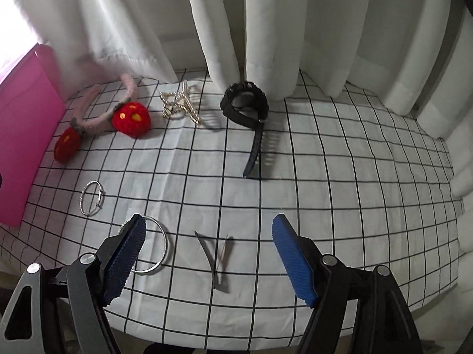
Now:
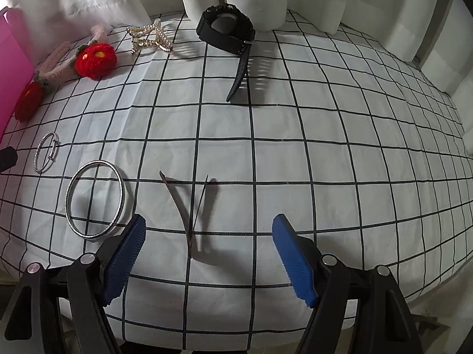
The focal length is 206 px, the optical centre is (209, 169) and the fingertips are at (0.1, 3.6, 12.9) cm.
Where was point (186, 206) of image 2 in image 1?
[212, 254]
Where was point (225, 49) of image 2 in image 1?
[243, 124]
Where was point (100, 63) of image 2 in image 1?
[138, 127]
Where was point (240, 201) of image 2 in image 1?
[248, 252]
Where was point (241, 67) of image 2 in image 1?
[256, 144]
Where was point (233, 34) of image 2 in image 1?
[250, 106]
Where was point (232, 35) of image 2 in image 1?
[250, 108]
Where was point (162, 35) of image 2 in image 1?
[190, 105]
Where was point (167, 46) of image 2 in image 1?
[195, 117]
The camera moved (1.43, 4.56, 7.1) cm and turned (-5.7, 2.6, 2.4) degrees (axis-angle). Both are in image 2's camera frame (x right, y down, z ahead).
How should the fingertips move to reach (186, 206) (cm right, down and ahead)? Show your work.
Match in image 1: (212, 254)
Lens distortion: too large to triangulate
Depth ≈ 15.4 cm
Right of the camera = (x − centre x) × depth / focal length = (186 − 209) × 15.4 / 206 = -1.7 cm
Down from the camera = (y − centre y) × depth / focal length = (206 − 169) × 15.4 / 206 = 2.8 cm
Offset = (right, down, depth) − fingertips = (-1.7, 2.8, 15.4) − (0.1, 3.6, 12.9) = (-1.8, -0.8, 2.5) cm
Would the fingertips close on that exact spot? no
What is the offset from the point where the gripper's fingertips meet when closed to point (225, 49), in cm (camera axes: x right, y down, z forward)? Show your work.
Match in image 1: (243, 124)
Lens distortion: too large to triangulate
Depth ≈ 20.5 cm
Right of the camera ≈ 1.8 cm
Down from the camera ≈ -13.7 cm
Offset = (right, down, depth) − fingertips = (1.8, -13.7, 20.5) − (0.1, 3.6, 12.9) = (1.7, -17.3, 7.6) cm
Would the fingertips close on that exact spot? no
